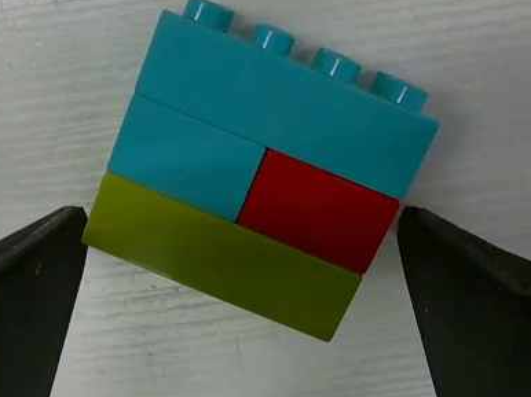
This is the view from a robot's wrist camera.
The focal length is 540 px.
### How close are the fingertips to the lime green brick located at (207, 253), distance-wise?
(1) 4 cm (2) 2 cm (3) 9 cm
(2) 2 cm

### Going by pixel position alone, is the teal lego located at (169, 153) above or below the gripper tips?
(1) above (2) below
(1) above

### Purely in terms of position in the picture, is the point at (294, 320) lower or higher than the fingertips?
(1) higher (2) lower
(2) lower

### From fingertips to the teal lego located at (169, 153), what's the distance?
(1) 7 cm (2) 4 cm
(2) 4 cm

